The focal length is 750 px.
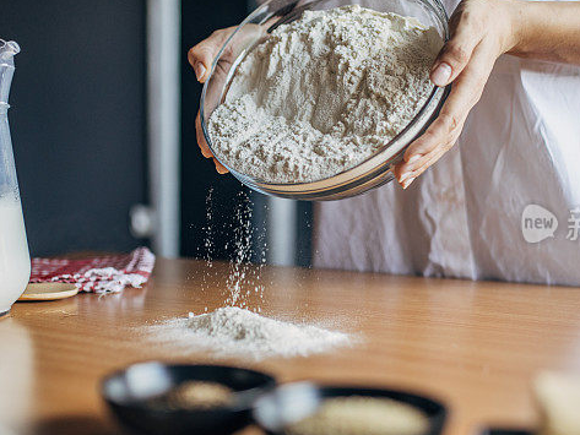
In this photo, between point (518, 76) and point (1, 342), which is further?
point (518, 76)

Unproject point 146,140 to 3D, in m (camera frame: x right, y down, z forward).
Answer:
(-0.44, -0.24, 2.32)

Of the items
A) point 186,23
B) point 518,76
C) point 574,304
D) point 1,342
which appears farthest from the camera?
point 186,23

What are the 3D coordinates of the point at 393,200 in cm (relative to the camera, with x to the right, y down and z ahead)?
(17, -3, 123)

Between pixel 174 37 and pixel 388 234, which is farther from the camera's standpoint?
pixel 174 37

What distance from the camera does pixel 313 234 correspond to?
133cm

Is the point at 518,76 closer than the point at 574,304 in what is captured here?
No

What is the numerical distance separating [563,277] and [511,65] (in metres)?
0.33

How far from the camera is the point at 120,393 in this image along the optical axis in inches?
15.5

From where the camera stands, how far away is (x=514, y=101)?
1130 mm

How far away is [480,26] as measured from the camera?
77 cm

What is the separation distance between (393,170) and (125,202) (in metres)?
1.75

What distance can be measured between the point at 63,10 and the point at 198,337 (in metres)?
1.83

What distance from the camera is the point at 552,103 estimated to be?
1.13 m

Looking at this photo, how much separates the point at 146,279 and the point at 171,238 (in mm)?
1385

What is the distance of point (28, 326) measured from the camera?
706 millimetres

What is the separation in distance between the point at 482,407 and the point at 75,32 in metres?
2.05

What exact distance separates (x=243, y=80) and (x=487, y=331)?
0.38 meters

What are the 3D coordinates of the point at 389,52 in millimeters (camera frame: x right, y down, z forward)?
(99, -165, 745)

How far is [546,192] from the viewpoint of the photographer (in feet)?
3.70

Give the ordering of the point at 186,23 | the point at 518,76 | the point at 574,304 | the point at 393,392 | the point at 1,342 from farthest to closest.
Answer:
the point at 186,23, the point at 518,76, the point at 574,304, the point at 1,342, the point at 393,392

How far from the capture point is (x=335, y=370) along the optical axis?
555 millimetres

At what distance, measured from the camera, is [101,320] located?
74 centimetres
